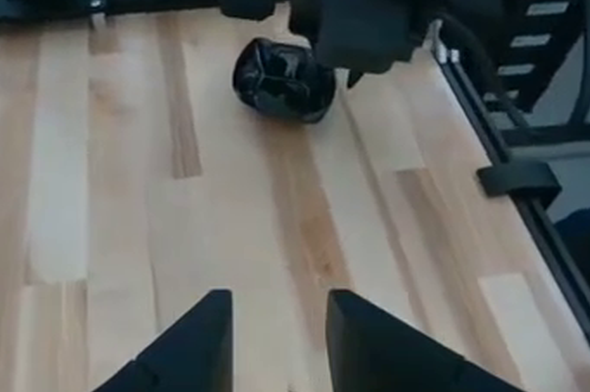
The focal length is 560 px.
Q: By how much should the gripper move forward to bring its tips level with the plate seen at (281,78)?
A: 35.8cm in the pointing direction.
